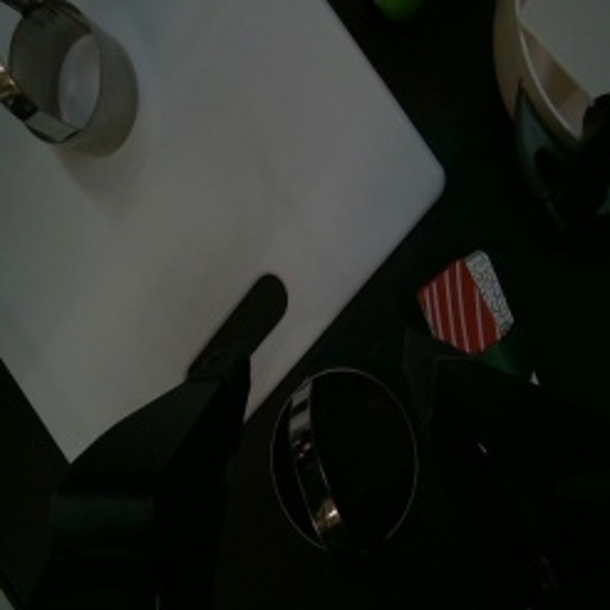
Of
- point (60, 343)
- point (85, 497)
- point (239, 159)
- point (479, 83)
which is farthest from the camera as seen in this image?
point (60, 343)

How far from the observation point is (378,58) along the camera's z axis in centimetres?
19.3

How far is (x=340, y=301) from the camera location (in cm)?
20.5

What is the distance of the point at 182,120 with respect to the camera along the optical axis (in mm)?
216

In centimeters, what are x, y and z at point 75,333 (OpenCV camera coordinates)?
(-14.2, 1.3, 24.0)

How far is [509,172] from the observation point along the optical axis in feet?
0.60

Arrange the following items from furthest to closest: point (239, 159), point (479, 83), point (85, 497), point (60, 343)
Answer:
point (60, 343)
point (239, 159)
point (479, 83)
point (85, 497)

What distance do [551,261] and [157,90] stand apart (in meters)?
0.22

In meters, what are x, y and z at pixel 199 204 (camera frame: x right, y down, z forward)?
(-0.059, -0.042, 0.218)

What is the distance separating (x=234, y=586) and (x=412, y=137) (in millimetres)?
213

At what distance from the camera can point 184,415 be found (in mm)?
94

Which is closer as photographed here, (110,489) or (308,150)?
(110,489)

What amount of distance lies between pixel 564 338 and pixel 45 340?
294mm

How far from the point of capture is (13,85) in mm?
172

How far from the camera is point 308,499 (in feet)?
0.50

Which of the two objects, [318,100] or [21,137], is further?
[21,137]

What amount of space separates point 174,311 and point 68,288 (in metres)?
0.07

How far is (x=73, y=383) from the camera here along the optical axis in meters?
0.24

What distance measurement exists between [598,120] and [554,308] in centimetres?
8.3

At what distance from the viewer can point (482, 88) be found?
18.4 centimetres

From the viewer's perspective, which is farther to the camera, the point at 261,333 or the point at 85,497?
the point at 261,333

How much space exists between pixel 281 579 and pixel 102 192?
0.653 feet

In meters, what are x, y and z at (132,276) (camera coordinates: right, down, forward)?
(-0.101, -0.013, 0.229)
